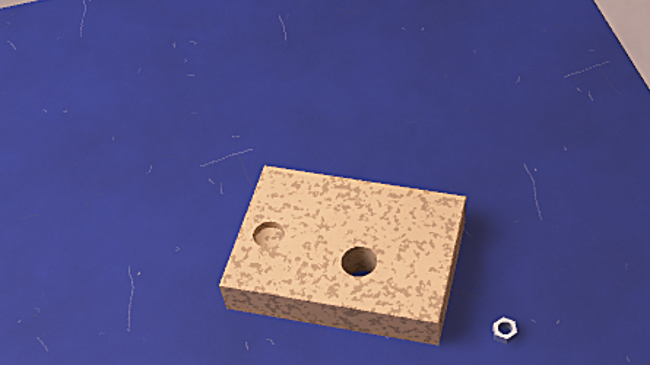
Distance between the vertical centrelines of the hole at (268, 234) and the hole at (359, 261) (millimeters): 45
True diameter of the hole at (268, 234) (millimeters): 15
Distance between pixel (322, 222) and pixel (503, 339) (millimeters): 99
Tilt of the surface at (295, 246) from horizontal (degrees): 0
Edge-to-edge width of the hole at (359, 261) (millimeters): 16
